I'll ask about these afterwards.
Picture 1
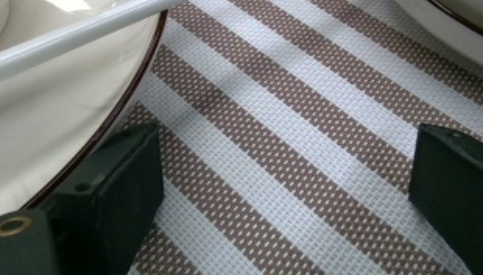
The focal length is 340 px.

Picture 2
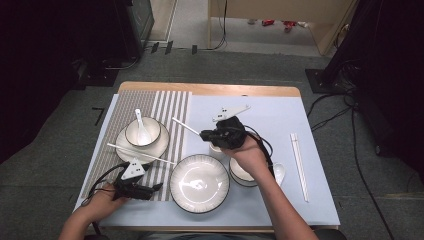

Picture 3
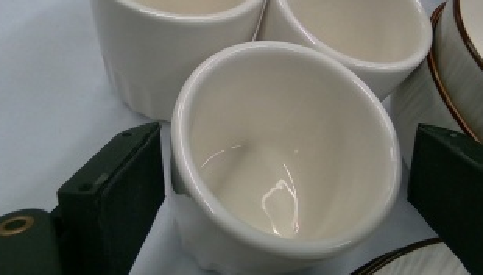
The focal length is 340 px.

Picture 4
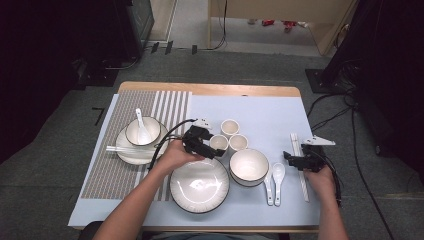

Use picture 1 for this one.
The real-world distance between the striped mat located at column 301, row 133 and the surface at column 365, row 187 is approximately 2.6 centimetres.
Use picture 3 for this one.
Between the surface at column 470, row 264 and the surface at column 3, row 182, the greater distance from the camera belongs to the surface at column 3, row 182.
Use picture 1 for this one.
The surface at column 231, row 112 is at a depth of 11.6 centimetres.
